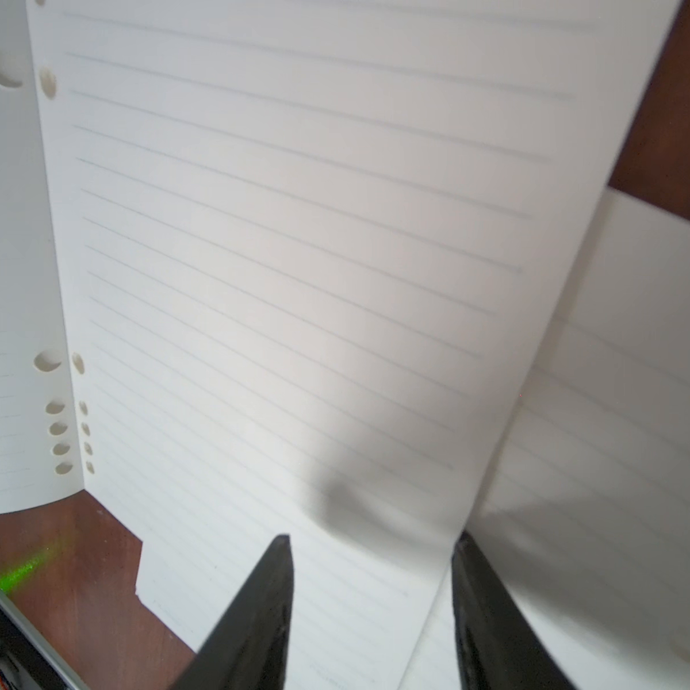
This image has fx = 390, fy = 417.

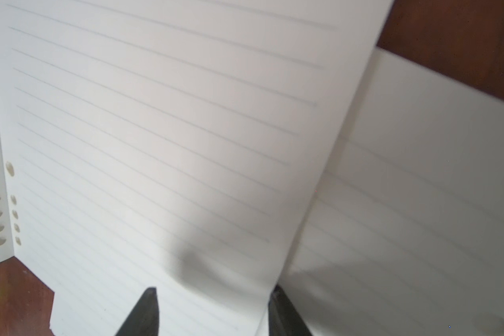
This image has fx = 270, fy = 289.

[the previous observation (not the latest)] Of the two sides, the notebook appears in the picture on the left.
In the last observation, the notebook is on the left.
